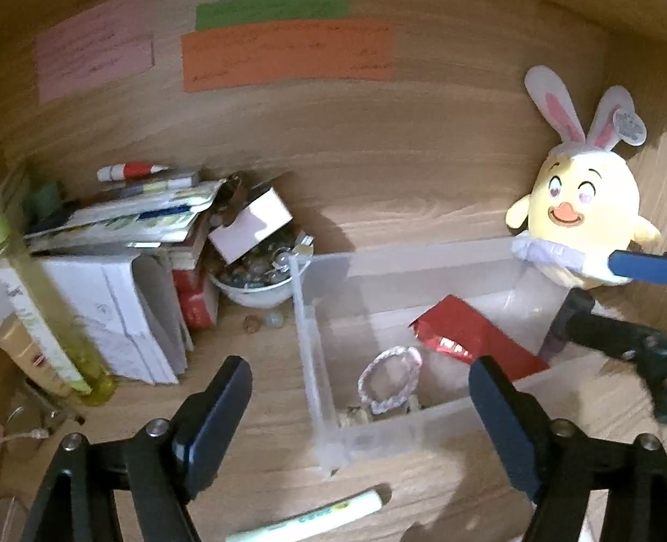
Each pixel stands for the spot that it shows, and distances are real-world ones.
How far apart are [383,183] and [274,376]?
0.787 feet

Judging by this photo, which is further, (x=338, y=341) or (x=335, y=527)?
(x=338, y=341)

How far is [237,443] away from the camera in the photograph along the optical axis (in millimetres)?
226

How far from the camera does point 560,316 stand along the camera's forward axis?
22.2cm

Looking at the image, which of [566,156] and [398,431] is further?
[566,156]

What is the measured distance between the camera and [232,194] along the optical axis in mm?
276

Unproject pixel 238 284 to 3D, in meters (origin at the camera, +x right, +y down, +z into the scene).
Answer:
(-0.086, 0.012, 0.292)

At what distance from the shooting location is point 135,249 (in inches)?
8.05

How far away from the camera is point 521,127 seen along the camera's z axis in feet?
1.128

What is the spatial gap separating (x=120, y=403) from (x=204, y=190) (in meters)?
0.209

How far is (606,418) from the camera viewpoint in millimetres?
206

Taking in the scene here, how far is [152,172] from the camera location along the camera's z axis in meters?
0.290

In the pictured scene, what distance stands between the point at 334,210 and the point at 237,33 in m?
0.225

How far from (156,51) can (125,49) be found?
0.036m

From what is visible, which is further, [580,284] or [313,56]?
[580,284]

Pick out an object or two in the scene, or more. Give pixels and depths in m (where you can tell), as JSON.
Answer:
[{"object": "white-green tube", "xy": [307, 521], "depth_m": 0.168}, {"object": "yellow bunny-eared plush", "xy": [583, 216], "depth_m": 0.285}, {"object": "red packet", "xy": [480, 340], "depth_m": 0.270}, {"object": "small white box", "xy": [251, 227], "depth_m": 0.288}, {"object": "yellow bottle", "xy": [32, 291]}, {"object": "clear plastic bin", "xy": [388, 259]}]

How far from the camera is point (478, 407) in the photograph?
98mm

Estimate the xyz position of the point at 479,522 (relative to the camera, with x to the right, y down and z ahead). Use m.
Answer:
(0.097, 0.176, 0.165)
